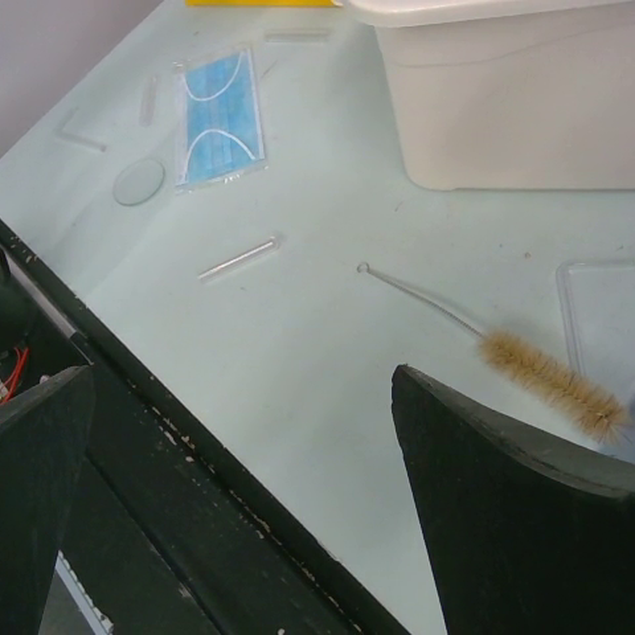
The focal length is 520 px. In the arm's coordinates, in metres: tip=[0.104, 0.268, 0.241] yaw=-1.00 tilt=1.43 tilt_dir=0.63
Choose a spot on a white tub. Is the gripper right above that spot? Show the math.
White tub: pixel (519, 93)
Going straight down, the gripper lands at: (373, 511)
Gap right in the picture ≈ 0.132 m
Gap up in the picture ≈ 0.213 m
Picture right, in the arm's axes = (cos(yaw), sin(yaw)) = (cos(-1.00), sin(-1.00)) = (0.540, -0.841)
Picture up, in the arm's axes = (-sin(yaw), cos(yaw)) = (0.841, 0.540)
Move = gap right · picture right + gap up · picture up = 0.132 · (0.540, -0.841) + 0.213 · (0.841, 0.540) = (0.250, 0.004) m
Goal = tip + move = (0.104, 0.268) + (0.250, 0.004) = (0.354, 0.272) m
Distance to move = √(0.250² + 0.004²) = 0.250 m
Lined up (within 0.02 m)? 0.250 ≥ 0.02, so no
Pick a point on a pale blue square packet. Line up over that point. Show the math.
Pale blue square packet: pixel (218, 144)
Going straight down, the gripper lands at: (373, 511)
Gap right in the picture ≈ -0.109 m
Gap up in the picture ≈ 0.360 m
Picture right, in the arm's axes = (cos(yaw), sin(yaw)) = (cos(-1.00), sin(-1.00)) = (0.540, -0.841)
Picture up, in the arm's axes = (-sin(yaw), cos(yaw)) = (0.841, 0.540)
Move = gap right · picture right + gap up · picture up = -0.109 · (0.540, -0.841) + 0.360 · (0.841, 0.540) = (0.244, 0.286) m
Goal = tip + move = (0.104, 0.268) + (0.244, 0.286) = (0.348, 0.554) m
Distance to move = √(0.244² + 0.286²) = 0.376 m
Lined up already (within 0.02 m)? 0.376 ≥ 0.02, so no
